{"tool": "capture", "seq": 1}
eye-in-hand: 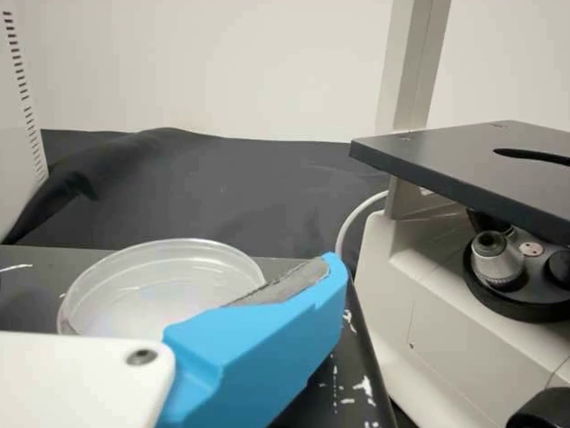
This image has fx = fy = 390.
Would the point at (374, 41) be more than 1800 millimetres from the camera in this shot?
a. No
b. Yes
a

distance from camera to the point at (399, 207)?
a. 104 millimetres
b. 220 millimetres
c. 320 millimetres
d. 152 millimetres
c

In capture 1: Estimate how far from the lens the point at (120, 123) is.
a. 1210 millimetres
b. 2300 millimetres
a

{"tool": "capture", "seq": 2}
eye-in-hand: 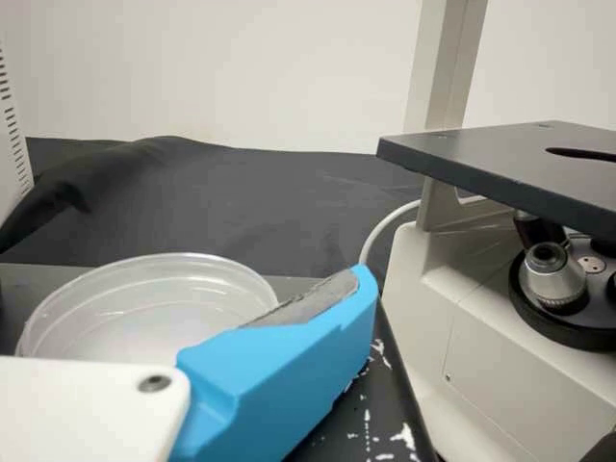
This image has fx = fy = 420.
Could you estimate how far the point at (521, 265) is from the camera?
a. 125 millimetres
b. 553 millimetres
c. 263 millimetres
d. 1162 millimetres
c

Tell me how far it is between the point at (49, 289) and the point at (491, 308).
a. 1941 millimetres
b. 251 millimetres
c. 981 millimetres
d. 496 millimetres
b

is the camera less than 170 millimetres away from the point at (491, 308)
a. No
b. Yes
a

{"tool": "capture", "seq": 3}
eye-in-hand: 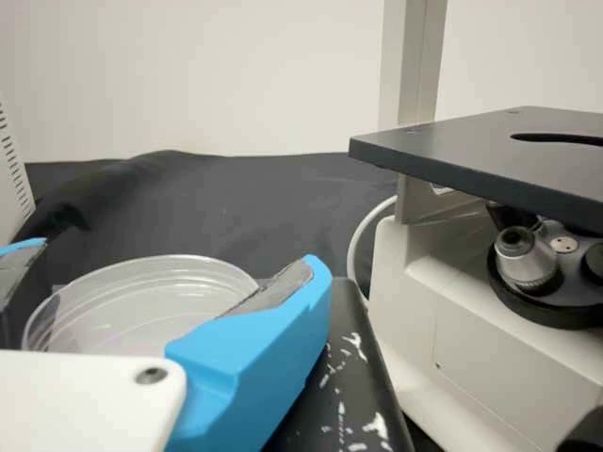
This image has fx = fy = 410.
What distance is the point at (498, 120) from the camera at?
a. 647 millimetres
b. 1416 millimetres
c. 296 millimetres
c

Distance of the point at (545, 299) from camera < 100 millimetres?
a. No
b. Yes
a

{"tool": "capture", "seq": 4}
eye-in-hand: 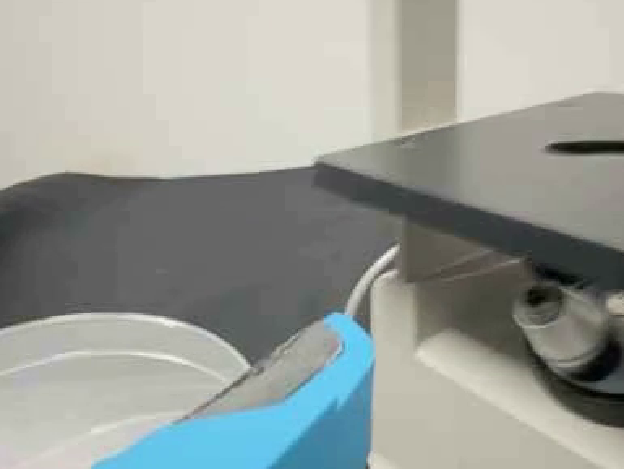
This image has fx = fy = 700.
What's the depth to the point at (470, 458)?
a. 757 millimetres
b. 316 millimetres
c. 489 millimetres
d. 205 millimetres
b

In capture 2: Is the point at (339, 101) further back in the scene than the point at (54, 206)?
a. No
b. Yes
b

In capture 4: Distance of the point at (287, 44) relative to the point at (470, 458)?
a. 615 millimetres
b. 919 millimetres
b

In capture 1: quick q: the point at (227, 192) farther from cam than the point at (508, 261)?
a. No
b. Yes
b

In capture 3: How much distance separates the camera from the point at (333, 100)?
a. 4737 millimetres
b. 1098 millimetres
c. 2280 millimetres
b

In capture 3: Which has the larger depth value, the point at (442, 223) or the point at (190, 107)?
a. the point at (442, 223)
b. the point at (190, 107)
b

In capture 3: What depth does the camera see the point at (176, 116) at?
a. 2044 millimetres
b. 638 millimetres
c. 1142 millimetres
c

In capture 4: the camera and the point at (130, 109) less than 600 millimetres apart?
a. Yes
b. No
b

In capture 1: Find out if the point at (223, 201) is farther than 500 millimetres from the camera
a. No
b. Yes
b

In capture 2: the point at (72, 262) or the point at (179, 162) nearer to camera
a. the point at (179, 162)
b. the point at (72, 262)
b

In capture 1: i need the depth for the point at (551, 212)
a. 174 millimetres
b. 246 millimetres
a

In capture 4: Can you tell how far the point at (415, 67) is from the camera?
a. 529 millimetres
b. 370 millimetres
b

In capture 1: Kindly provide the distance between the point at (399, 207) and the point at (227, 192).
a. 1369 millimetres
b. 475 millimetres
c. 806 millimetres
b

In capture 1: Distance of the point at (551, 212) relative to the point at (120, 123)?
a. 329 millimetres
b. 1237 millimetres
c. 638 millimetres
b

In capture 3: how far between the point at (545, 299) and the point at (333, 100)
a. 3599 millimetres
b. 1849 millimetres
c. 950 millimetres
c

